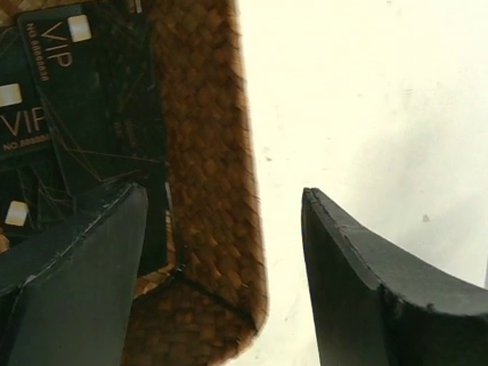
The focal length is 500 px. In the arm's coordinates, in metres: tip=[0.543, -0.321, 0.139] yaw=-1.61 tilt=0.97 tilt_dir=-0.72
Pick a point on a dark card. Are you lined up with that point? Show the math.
Dark card: pixel (14, 113)
Where the gripper would land if lowered straight down: (68, 144)
Offset right in the image ≈ -0.023 m
Offset up in the image ≈ 0.016 m
Image right, in the arm's axes = (cos(yaw), sin(yaw)) = (cos(-1.61), sin(-1.61)) = (-0.039, -0.999)
Image up, in the arm's axes = (-sin(yaw), cos(yaw)) = (0.999, -0.039)
Move = offset right × image right + offset up × image up = -0.023 × (-0.039, -0.999) + 0.016 × (0.999, -0.039) = (0.017, 0.022) m
Target = tip + move = (0.543, -0.321) + (0.017, 0.022) = (0.560, -0.299) m
Length of the move = √(0.017² + 0.022²) = 0.028 m
Lined up (within 0.02 m)? 0.028 ≥ 0.02, so no
